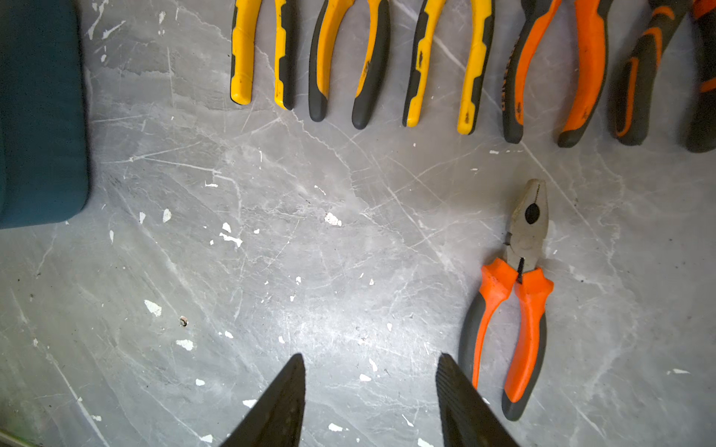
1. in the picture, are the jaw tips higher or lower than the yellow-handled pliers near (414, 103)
Lower.
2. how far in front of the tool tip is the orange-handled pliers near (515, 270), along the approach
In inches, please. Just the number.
3.1
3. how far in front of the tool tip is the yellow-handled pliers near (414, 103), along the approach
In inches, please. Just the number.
5.2
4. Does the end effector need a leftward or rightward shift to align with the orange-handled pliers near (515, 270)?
right
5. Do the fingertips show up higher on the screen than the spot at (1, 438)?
Yes.
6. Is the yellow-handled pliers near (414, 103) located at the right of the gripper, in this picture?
Yes.
